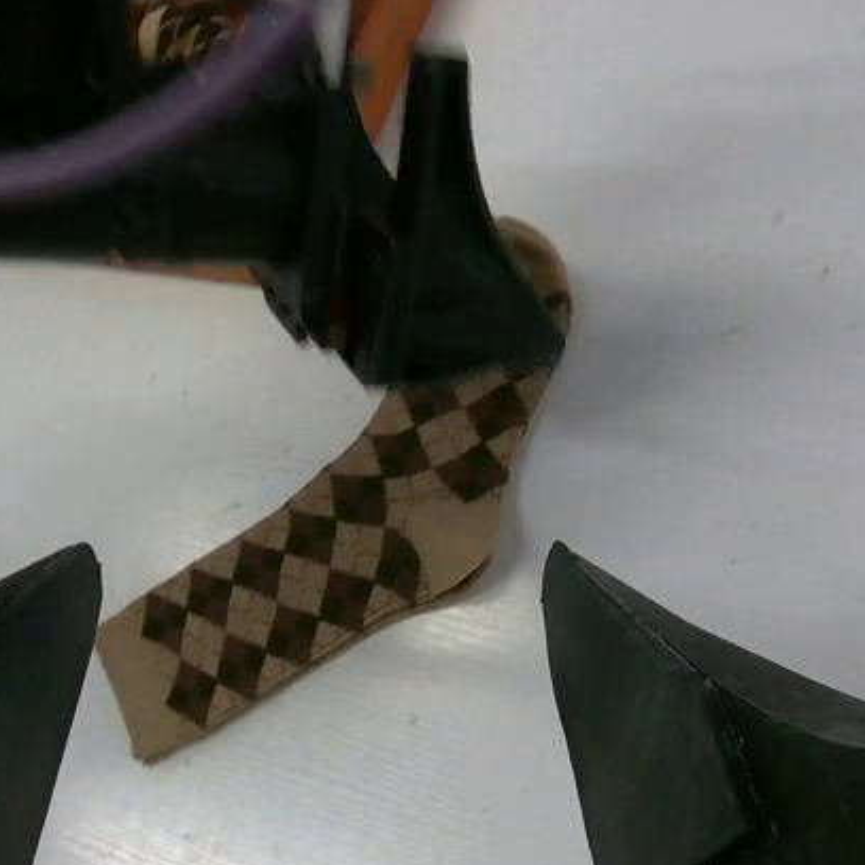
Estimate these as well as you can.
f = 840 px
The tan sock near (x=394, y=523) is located 23.8 cm from the end effector's fingertips.
